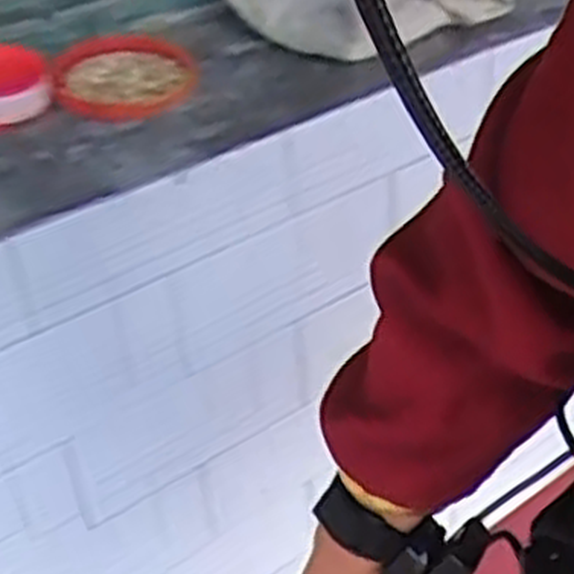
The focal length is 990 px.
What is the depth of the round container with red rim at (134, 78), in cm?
69.7
